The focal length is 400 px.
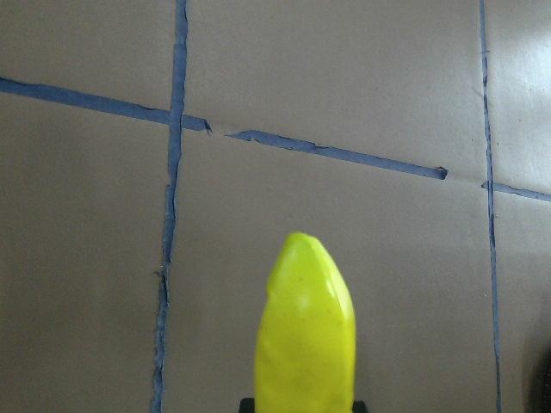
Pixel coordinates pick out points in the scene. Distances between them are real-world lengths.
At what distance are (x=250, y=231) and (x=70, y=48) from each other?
0.571ft

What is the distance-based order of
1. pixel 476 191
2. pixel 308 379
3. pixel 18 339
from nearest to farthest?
pixel 308 379, pixel 18 339, pixel 476 191

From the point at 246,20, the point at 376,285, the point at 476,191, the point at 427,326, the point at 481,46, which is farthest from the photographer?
the point at 481,46

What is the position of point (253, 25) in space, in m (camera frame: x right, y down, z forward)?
(-0.019, -0.152, 0.332)

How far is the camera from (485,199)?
1.588 feet

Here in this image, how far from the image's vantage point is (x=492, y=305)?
1.542 feet

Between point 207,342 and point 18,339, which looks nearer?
point 18,339

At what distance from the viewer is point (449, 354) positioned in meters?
0.42

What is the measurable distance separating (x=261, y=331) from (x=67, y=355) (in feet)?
0.52

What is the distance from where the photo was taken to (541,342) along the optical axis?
1.705 ft

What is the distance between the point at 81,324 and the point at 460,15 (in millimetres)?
531

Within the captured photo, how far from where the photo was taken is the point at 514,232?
1.673 feet

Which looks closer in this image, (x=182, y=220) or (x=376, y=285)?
(x=182, y=220)

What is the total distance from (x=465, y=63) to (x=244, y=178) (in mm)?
349

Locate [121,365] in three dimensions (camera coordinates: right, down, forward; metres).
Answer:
(-0.098, 0.100, 0.254)

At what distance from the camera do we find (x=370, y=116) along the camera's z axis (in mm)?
394

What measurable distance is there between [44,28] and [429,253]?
0.39 m

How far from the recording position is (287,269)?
14.6cm

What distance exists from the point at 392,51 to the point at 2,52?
0.35 metres

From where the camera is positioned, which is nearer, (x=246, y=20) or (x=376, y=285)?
(x=246, y=20)

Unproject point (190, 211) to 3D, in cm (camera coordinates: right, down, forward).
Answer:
(-6.1, 0.2, 28.8)

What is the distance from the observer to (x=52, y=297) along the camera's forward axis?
238 millimetres

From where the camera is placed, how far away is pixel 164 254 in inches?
10.83
